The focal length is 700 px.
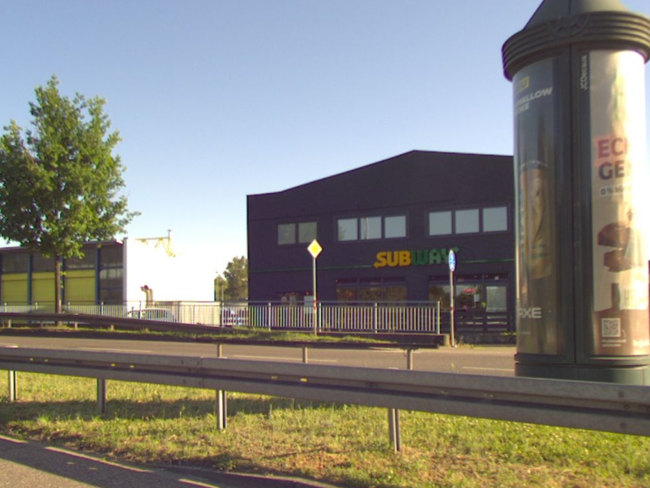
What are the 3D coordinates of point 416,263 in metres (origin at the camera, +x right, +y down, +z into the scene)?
(4.13, 0.90, 32.21)

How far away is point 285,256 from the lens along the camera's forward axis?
35.0m

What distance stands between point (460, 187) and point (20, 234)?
748 inches

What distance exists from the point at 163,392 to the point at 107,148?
68.6 feet

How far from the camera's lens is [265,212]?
117 feet

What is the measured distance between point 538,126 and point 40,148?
872 inches

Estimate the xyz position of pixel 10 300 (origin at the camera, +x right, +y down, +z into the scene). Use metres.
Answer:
(-22.82, 3.89, 48.34)

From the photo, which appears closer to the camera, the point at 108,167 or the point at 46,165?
the point at 46,165

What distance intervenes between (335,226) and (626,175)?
25961mm

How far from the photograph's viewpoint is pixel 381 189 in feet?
109

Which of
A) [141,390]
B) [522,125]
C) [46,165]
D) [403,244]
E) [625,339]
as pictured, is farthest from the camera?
[403,244]

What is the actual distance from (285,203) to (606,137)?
27559mm

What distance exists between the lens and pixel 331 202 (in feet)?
112

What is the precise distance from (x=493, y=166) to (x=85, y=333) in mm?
18556

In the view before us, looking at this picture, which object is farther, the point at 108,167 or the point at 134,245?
the point at 134,245

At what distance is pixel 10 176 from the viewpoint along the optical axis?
2623 cm

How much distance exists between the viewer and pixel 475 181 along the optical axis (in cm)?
3165

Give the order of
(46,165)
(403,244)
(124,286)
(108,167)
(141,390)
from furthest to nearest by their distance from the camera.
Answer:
(124,286), (403,244), (108,167), (46,165), (141,390)

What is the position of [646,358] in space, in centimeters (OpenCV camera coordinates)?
(359, 127, 816)

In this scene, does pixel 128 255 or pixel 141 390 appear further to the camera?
pixel 128 255

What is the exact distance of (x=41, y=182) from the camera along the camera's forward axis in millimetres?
26130

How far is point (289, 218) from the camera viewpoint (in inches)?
1386

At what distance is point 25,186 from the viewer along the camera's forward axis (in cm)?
2697
